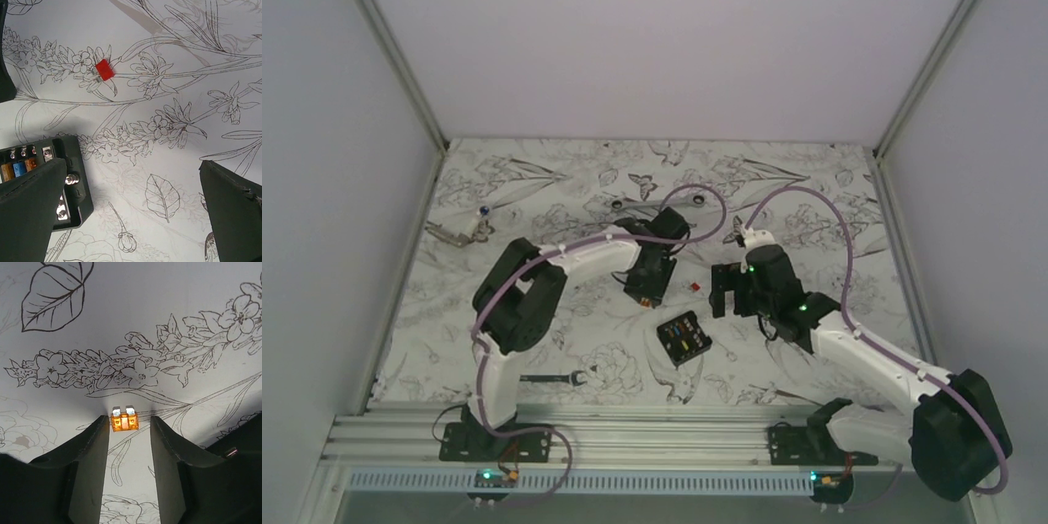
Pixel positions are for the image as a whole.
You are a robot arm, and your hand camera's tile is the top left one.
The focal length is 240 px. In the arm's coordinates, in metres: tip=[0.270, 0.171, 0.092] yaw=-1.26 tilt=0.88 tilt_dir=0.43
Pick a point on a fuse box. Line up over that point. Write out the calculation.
Fuse box: at (71, 165)
Going straight down, the gripper lands at: (143, 154)
Error right in the picture ≈ -0.069 m
Error up in the picture ≈ -0.010 m
Picture right, in the arm's axes = (cos(yaw), sin(yaw)) = (cos(-1.26), sin(-1.26)) = (0.306, -0.952)
Picture up, in the arm's axes = (-sin(yaw), cos(yaw)) = (0.952, 0.306)
Move = error right × picture right + error up × picture up = -0.069 × (0.306, -0.952) + (-0.010) × (0.952, 0.306) = (-0.031, 0.063) m
Goal = tip + move = (0.270, 0.171) + (-0.031, 0.063) = (0.239, 0.234) m
Distance to move = √((-0.031)² + 0.063²) = 0.070 m
Already lined up (within 0.02 m)? 0.070 ≥ 0.02, so no
